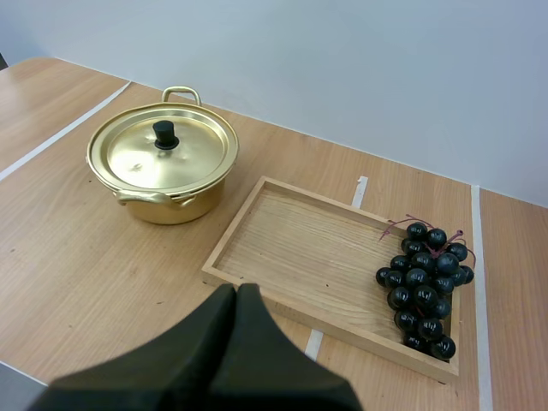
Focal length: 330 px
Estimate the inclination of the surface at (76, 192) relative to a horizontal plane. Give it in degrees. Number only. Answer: 0
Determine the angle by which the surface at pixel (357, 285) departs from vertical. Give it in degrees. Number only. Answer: 90
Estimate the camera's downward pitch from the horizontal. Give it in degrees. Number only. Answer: 48
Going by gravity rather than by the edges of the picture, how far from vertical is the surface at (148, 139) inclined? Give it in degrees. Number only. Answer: 81
